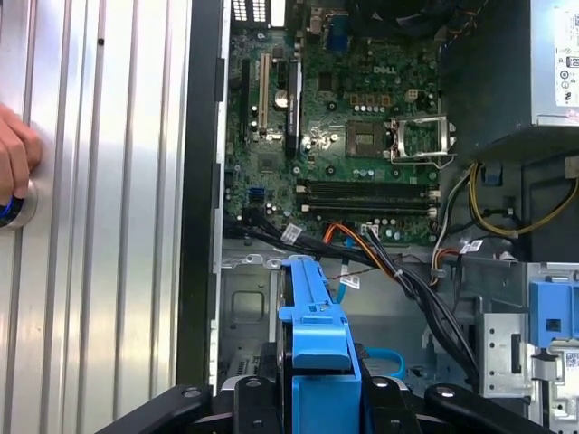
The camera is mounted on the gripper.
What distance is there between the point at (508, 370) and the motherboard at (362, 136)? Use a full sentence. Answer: As the crow flies, the point at (508, 370) to the motherboard at (362, 136) is 0.268 meters.
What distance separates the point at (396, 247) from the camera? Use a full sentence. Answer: The range from the camera to the point at (396, 247) is 0.416 meters.
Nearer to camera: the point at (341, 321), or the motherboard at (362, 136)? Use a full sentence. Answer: From the camera's viewpoint, the closer of the point at (341, 321) and the motherboard at (362, 136) is the point at (341, 321).
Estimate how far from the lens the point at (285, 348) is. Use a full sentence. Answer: The photo places the point at (285, 348) at a depth of 0.128 meters.
